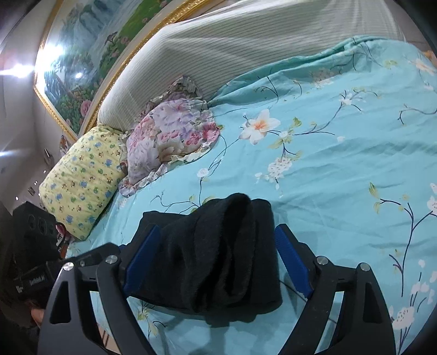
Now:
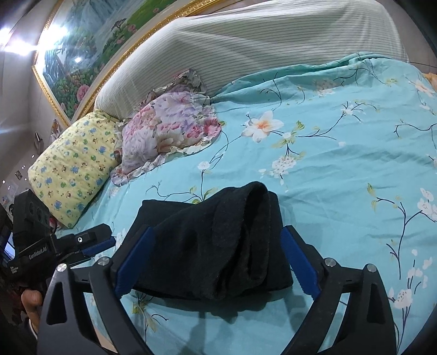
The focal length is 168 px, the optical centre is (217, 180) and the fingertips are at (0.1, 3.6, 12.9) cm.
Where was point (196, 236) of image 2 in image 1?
[181, 250]
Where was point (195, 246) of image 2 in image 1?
[183, 259]
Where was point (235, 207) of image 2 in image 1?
[213, 222]
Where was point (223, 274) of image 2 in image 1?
[203, 288]
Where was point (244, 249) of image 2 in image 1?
[225, 264]
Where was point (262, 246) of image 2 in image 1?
[245, 261]
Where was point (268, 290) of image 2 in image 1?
[254, 304]
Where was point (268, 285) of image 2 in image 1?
[252, 300]
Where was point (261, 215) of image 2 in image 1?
[245, 228]
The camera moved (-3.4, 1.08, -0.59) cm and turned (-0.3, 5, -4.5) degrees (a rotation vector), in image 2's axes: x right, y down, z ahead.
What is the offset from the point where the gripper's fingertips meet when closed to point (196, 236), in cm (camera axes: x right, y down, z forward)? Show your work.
Same point in image 1: (181, 250)
Lens distortion: too large to triangulate
Depth ≈ 15.9 cm
Right of the camera ≈ -2.0 cm
Down from the camera ≈ 5.5 cm
Offset = (right, down, depth) − fingertips = (-2.0, 5.5, 15.9) − (0.1, 3.6, 12.9) = (-2.1, 1.9, 3.0) cm
If I closed now, would that point be between the fingertips? no
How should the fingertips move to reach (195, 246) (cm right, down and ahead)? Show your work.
Same point in image 1: (183, 259)
Lens distortion: too large to triangulate
Depth ≈ 15.9 cm
Right of the camera ≈ -2.2 cm
Down from the camera ≈ 6.7 cm
Offset = (right, down, depth) − fingertips = (-2.2, 6.7, 15.9) − (0.1, 3.6, 12.9) = (-2.3, 3.1, 3.0) cm
If I closed now, would that point be between the fingertips? no
